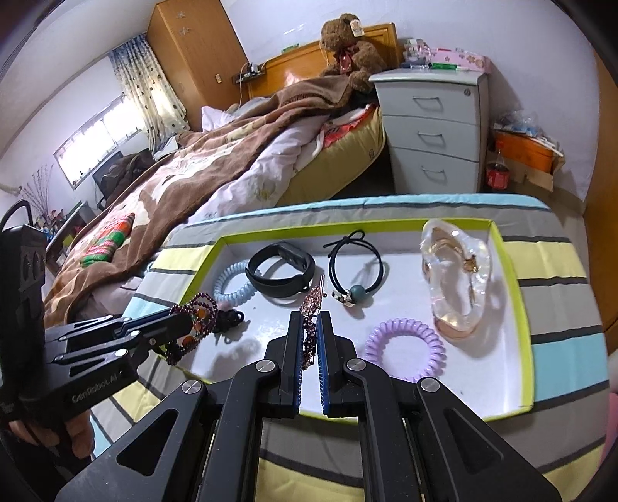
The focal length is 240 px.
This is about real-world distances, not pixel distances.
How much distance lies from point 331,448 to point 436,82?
88.4 centimetres

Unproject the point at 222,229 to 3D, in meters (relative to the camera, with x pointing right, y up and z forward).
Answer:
(-0.124, 0.044, 0.331)

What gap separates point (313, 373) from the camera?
15.5 cm

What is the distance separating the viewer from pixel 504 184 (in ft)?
2.127

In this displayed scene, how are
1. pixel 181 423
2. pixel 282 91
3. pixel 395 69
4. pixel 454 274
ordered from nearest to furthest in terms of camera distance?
pixel 181 423, pixel 454 274, pixel 395 69, pixel 282 91

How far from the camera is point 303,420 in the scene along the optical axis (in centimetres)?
13.5

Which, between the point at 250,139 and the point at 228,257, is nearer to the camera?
the point at 228,257

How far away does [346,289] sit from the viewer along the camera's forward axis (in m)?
0.184

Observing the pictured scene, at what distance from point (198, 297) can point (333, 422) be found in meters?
0.133

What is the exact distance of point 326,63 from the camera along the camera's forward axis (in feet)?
3.562

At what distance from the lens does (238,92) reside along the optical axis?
165.9cm

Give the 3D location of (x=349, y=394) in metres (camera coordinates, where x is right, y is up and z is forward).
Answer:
(0.014, -0.043, 0.067)

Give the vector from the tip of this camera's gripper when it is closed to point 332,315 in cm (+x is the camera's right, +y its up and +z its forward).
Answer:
(1.9, -0.7, 5.3)

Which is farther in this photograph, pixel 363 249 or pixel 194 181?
pixel 194 181

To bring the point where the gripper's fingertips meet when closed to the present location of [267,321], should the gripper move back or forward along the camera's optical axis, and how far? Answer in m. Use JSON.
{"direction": "forward", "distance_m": 0.069}

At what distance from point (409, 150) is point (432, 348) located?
2.885 feet

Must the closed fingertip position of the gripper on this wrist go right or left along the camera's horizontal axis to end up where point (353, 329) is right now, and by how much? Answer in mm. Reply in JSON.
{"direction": "right", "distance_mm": 34}

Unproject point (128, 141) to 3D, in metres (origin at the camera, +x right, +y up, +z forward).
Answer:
(-1.919, 1.275, 1.772)

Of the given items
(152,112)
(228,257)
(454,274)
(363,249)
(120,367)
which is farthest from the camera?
(152,112)

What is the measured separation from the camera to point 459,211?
0.686 feet

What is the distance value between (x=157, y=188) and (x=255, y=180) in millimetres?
623

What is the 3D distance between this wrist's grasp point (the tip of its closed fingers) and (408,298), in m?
0.087

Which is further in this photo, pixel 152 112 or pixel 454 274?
pixel 152 112

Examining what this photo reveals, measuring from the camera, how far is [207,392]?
0.064 metres

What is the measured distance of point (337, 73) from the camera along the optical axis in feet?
2.786

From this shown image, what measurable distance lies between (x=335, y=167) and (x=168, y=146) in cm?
210.0

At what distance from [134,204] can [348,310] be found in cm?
109.6
